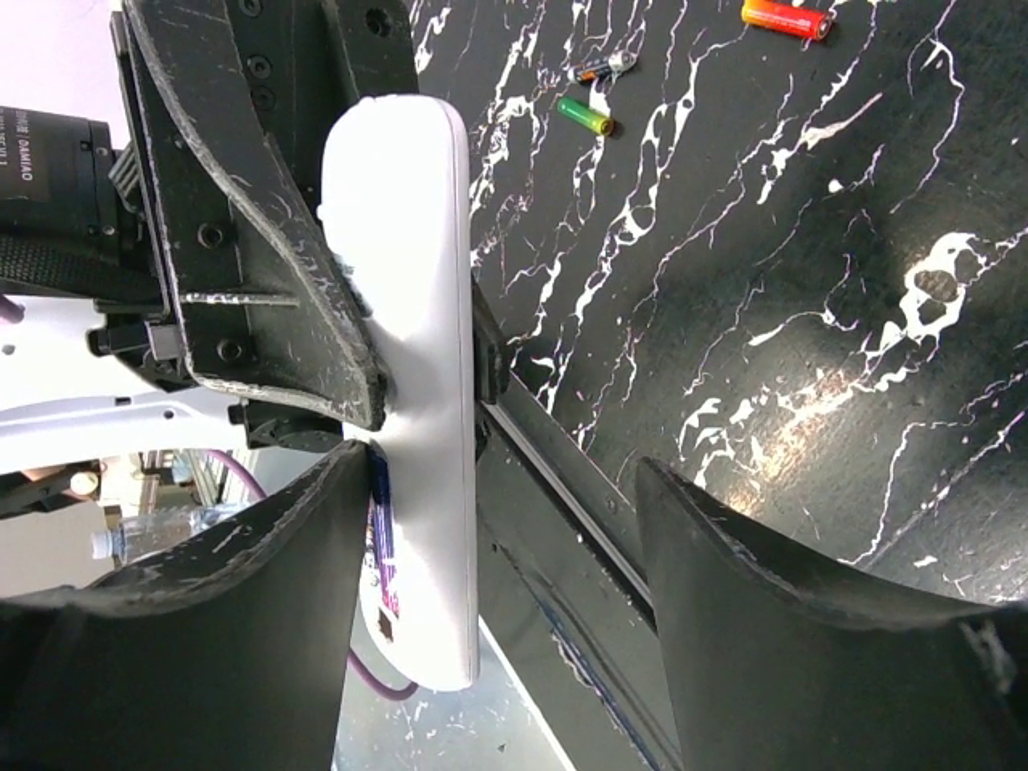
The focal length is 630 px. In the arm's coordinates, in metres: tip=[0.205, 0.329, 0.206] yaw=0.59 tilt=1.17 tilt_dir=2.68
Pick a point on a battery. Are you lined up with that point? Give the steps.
Battery: pixel (619, 63)
Where the gripper would land, going straight down: (512, 474)
Error right in the picture ≈ -0.110 m (as if seen from straight overhead; perspective puts the point's pixel right of the landing spot)
Error up in the picture ≈ 0.218 m
Picture right, in the arm's axes = (cos(yaw), sin(yaw)) = (cos(0.59), sin(0.59)) = (0.831, 0.556)
Picture up, in the arm's axes = (-sin(yaw), cos(yaw)) = (-0.556, 0.831)
Move = error right × picture right + error up × picture up = -0.110 × (0.831, 0.556) + 0.218 × (-0.556, 0.831) = (-0.213, 0.120) m
Goal = tip + move = (0.205, 0.329) + (-0.213, 0.120) = (-0.008, 0.449) m
Distance to move = √((-0.213)² + 0.120²) = 0.244 m
Lined up (within 0.02 m)? 0.244 ≥ 0.02, so no
